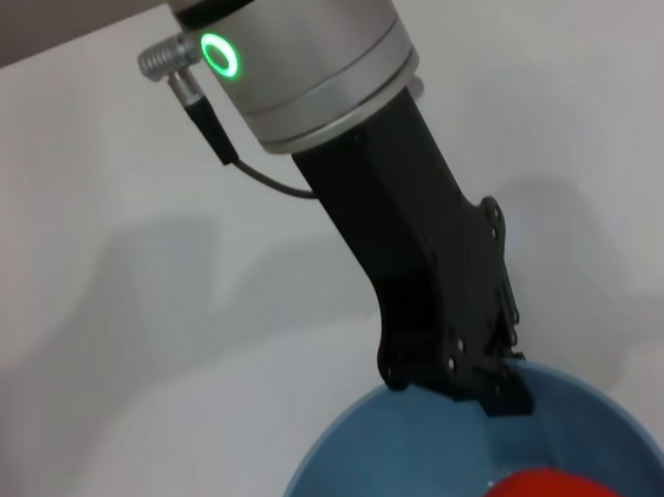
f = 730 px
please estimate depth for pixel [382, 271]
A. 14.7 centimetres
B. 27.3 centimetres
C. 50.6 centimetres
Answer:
B
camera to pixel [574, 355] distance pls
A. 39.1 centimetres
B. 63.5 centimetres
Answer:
A
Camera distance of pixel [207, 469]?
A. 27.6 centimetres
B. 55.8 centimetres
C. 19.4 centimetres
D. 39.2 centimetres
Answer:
D
